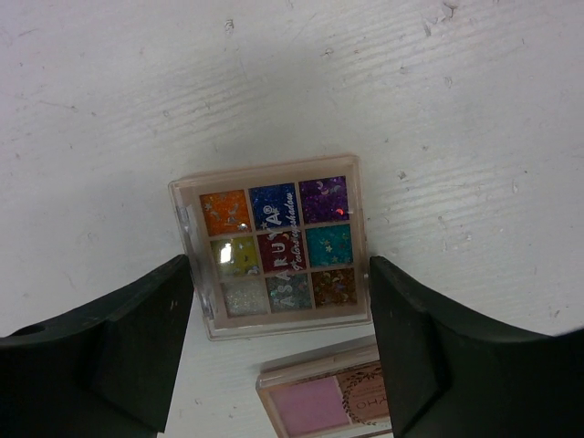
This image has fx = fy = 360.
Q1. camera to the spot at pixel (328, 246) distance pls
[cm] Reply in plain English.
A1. From the lens, the spot at pixel (328, 246) is about 14.2 cm away.

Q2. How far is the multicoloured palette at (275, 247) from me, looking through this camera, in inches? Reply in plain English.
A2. Measured from the camera, the multicoloured palette at (275, 247) is 5.6 in away.

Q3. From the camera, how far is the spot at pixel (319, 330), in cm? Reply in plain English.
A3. The depth of the spot at pixel (319, 330) is 16.0 cm.

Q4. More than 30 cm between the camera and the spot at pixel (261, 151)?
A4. no

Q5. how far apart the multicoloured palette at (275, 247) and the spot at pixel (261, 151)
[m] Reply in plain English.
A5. The distance of the multicoloured palette at (275, 247) from the spot at pixel (261, 151) is about 0.038 m.

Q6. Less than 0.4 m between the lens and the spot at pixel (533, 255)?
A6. yes

